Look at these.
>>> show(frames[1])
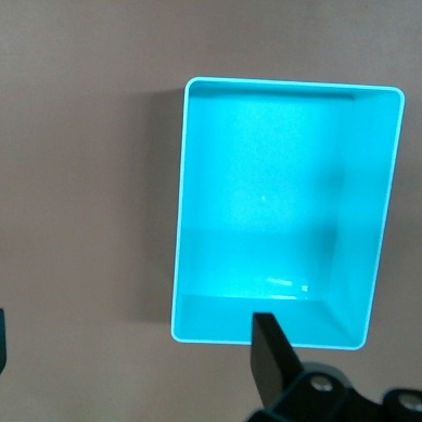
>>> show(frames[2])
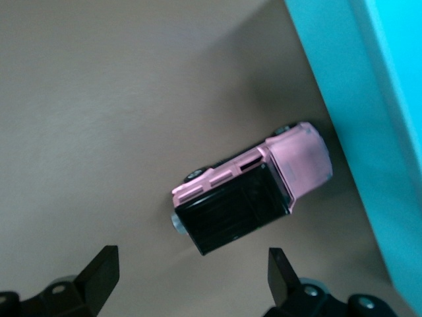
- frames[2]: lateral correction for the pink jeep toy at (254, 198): Right.
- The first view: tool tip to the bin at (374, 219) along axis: 333 millimeters.
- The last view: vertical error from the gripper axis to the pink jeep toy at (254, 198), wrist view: Up 33 millimeters.
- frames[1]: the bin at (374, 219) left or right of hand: Right.
